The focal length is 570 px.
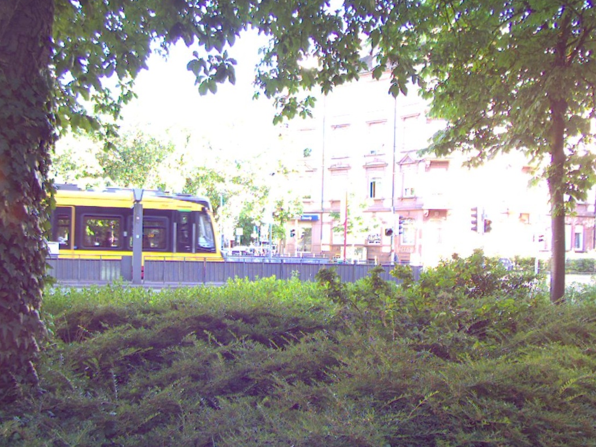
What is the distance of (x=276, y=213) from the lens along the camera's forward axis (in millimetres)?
49415

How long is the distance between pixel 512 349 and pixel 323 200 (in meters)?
46.8

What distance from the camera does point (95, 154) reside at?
37353 millimetres

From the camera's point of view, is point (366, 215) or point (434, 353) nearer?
point (434, 353)

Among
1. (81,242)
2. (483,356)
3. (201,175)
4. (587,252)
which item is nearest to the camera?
(483,356)

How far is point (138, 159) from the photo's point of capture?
37.1 meters

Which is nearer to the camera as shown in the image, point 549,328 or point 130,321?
point 130,321

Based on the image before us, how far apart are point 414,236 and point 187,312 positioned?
3925 cm

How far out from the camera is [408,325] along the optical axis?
5.66 metres

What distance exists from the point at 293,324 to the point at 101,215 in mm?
16645

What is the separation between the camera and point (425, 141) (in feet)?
41.1

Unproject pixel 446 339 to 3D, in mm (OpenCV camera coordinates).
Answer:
(1262, 964, 5028)

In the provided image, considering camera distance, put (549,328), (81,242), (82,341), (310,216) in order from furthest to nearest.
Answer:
(310,216) → (81,242) → (549,328) → (82,341)

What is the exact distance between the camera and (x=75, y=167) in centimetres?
3495

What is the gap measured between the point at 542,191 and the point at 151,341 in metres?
7.97

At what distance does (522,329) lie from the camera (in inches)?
216

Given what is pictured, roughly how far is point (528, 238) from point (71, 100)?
161ft

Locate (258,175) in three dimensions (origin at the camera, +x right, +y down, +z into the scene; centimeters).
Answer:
(-271, -303, 3808)

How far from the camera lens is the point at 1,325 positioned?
10.5 ft

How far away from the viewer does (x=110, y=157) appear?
36.9m

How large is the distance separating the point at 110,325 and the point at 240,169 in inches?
1277

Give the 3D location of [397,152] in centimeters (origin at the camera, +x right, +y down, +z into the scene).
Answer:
(796, -553, 4810)

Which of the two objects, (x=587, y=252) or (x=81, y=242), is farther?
(x=587, y=252)
